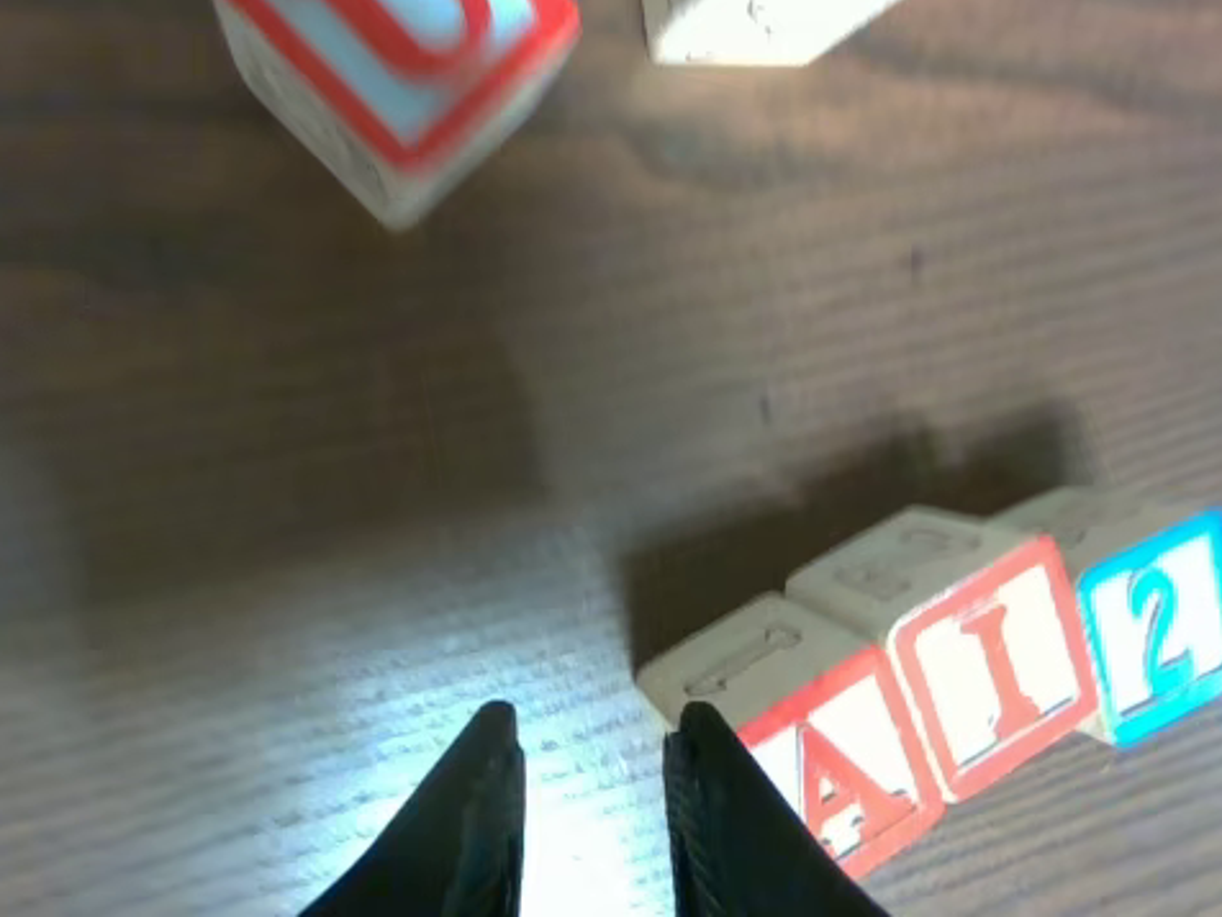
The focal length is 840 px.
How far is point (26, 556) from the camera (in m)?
0.111
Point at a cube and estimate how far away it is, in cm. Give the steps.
Pixel: (1143, 548)
Edges: (1100, 491), (1189, 710)
Size in pixels = sqrt((1189 - 1100)^2 + (710 - 491)^2) = 236 px
Actual size ≈ 3.7 cm
Distance from the camera = focal length * actual size / size in pixels = 840 * 3.7 / 236 = 13.2 cm
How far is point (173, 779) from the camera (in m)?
0.119
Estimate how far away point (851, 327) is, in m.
0.143
